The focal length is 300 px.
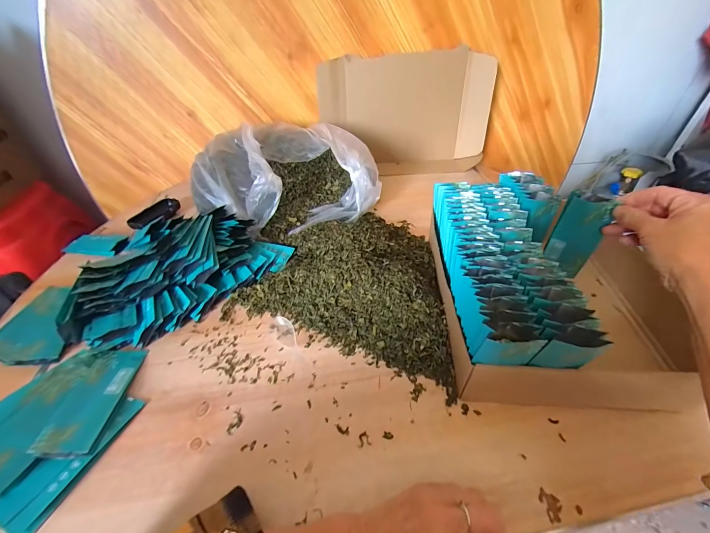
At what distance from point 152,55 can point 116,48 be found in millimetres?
69

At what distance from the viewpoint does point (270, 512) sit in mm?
292

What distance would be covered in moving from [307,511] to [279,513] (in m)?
0.03

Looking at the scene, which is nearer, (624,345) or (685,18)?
(624,345)

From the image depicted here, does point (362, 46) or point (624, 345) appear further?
point (362, 46)

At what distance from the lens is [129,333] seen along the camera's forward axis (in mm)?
424

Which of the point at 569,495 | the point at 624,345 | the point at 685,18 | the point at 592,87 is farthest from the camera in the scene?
the point at 685,18

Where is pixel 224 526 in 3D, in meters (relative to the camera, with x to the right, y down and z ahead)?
(-0.109, 0.217, 0.251)

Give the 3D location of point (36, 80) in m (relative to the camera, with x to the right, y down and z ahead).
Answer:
(-0.960, -0.559, 0.904)

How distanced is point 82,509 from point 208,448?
118 mm

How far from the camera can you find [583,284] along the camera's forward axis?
1.610ft

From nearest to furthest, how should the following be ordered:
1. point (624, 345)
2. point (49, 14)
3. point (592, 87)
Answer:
1. point (624, 345)
2. point (49, 14)
3. point (592, 87)

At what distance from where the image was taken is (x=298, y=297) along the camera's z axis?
18.80 inches

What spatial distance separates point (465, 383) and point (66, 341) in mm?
545

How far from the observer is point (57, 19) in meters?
0.64

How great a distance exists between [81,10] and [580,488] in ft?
3.78

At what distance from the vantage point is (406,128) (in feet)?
2.80

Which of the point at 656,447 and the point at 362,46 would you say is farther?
the point at 362,46

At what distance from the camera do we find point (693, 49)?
100.5 cm

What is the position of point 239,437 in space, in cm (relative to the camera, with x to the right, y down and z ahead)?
(-13.2, 19.4, 34.1)

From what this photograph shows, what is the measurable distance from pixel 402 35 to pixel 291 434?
87.4cm

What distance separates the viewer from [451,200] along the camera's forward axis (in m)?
0.46

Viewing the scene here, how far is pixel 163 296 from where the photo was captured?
452 millimetres
